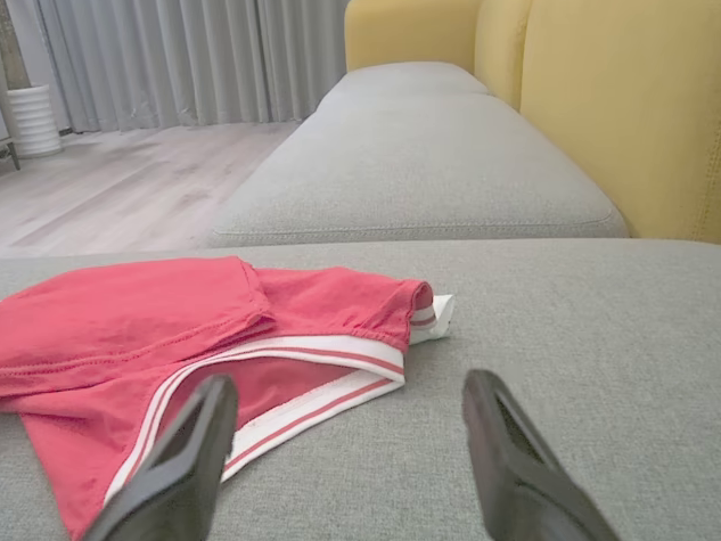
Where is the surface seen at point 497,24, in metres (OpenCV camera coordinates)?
(0.452, -0.811, 1.997)

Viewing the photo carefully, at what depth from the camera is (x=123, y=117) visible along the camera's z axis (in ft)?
12.88

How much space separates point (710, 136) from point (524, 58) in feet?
3.42

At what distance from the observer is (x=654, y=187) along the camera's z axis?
2.266 feet

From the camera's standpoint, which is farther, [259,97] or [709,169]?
[259,97]

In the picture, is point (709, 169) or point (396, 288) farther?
point (709, 169)

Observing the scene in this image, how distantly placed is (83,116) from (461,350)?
4249 millimetres

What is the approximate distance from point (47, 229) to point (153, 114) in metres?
2.19

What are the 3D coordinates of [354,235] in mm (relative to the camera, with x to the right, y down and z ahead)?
(-7, -42, 698)

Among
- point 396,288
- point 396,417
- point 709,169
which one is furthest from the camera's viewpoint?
point 709,169

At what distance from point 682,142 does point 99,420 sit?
2.103 feet

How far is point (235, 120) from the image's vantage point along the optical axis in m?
3.88

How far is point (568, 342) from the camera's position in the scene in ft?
1.11

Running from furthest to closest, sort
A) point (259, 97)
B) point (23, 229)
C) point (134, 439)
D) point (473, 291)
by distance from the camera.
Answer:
point (259, 97) > point (23, 229) > point (473, 291) > point (134, 439)

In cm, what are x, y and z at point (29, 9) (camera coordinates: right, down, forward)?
(-204.1, -160.1, 356.9)

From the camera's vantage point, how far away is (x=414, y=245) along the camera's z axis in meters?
0.52

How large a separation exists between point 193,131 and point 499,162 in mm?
3149

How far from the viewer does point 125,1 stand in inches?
144.15

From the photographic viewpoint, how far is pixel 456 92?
5.336 feet

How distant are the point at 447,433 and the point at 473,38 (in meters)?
2.71

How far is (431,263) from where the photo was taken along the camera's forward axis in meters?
0.47

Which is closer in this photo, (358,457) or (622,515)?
(622,515)

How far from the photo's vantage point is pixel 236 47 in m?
3.71
